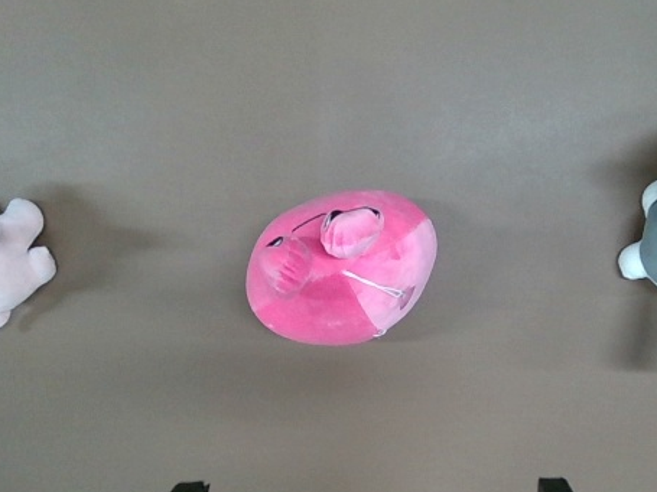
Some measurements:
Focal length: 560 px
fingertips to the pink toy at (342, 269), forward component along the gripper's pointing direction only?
The pink toy at (342, 269) lies ahead of the gripper tips, along the gripper axis, by 12 in.
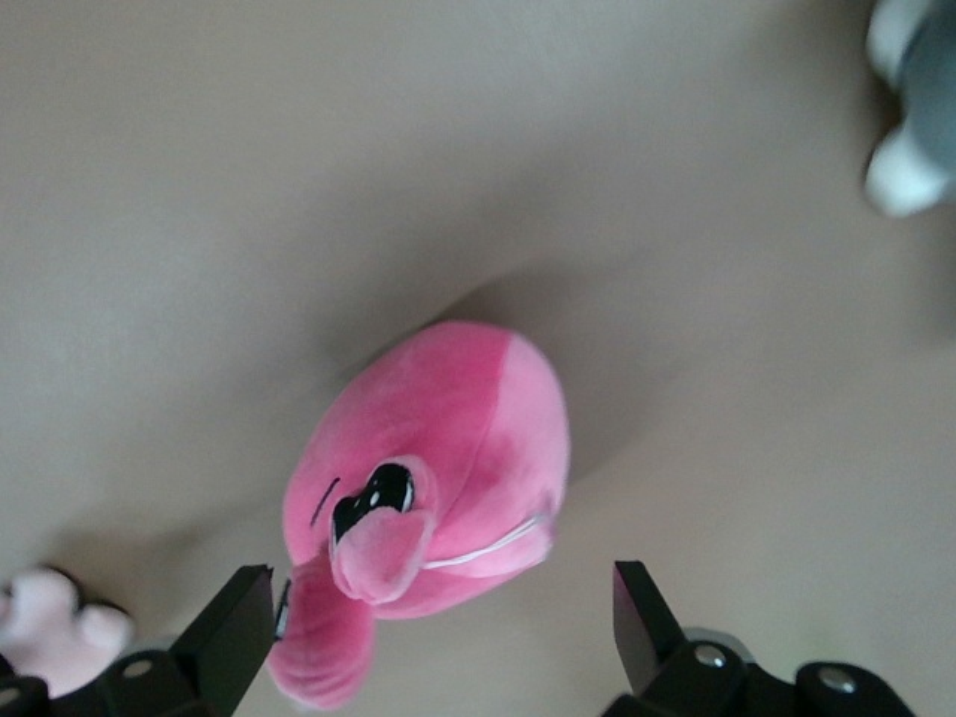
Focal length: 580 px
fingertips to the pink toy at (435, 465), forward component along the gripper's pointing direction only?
The pink toy at (435, 465) lies ahead of the gripper tips, along the gripper axis, by 3 in.
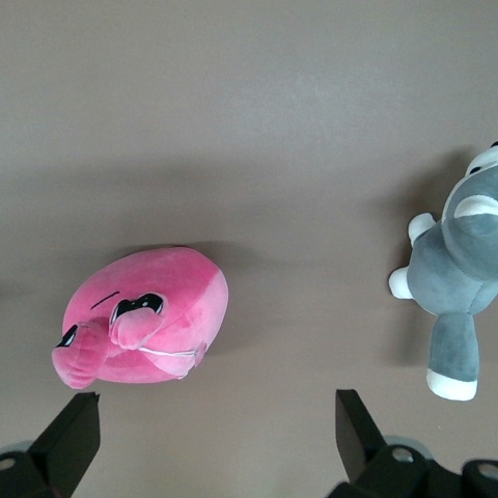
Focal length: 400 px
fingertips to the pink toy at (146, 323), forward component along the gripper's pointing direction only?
The pink toy at (146, 323) lies ahead of the gripper tips, along the gripper axis, by 6 in.
